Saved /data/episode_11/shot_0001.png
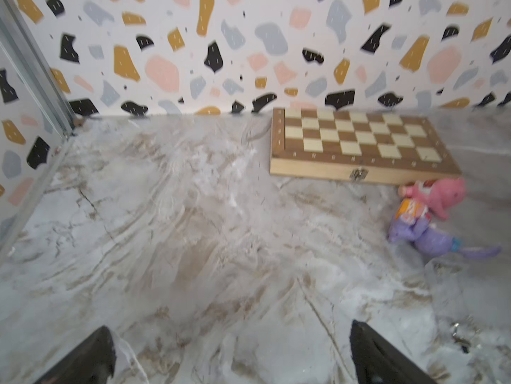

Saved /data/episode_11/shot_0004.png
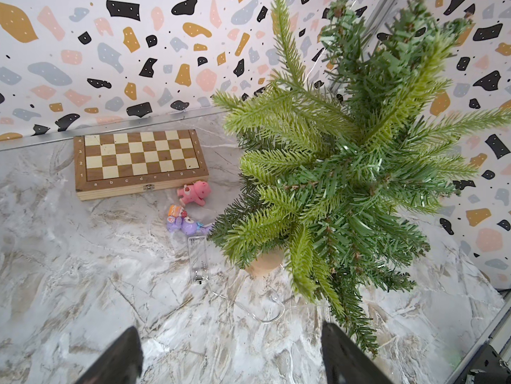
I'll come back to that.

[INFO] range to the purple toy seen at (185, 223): 42.9 centimeters
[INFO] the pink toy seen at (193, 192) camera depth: 46.7 centimeters
